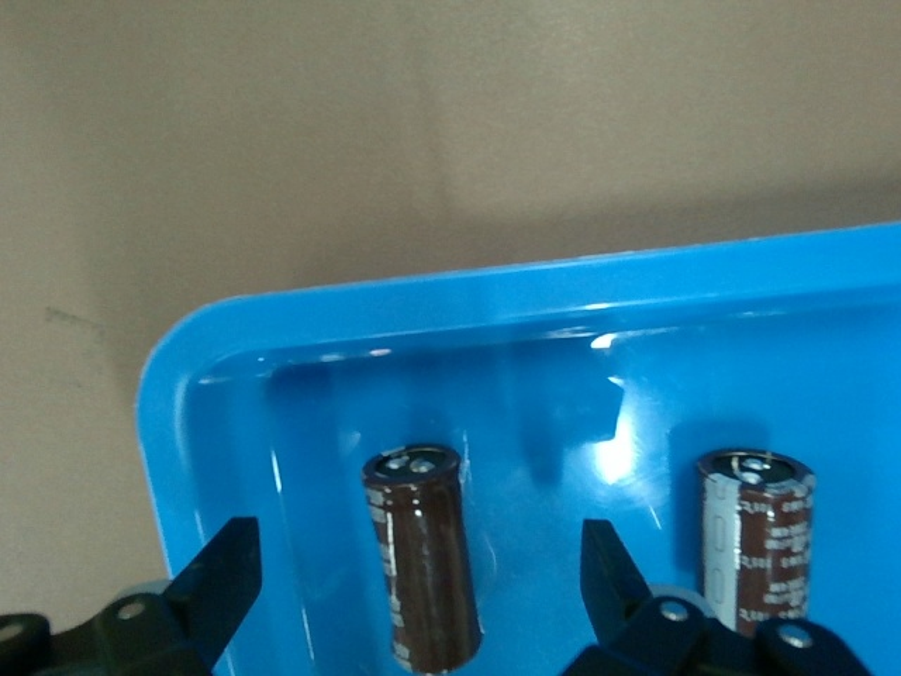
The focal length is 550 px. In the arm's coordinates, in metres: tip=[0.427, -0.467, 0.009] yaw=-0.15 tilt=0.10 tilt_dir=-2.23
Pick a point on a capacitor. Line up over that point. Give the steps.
Capacitor: at (423, 555)
Spot straight below the gripper: (420, 550)
Gap right in the picture ≈ 0.002 m
Gap up in the picture ≈ 0.005 m
Picture right, in the arm's axes = (cos(yaw), sin(yaw)) = (cos(-0.15), sin(-0.15)) = (0.989, -0.149)
Picture up, in the arm's axes = (-sin(yaw), cos(yaw)) = (0.149, 0.989)
Move = gap right × picture right + gap up × picture up = 0.002 × (0.989, -0.149) + 0.005 × (0.149, 0.989) = (0.003, 0.005) m
Goal = tip + move = (0.427, -0.467) + (0.003, 0.005) = (0.430, -0.462) m
Length of the move = √(0.003² + 0.005²) = 0.006 m
Lined up to begin with (within 0.02 m)? 0.006 < 0.02, so yes
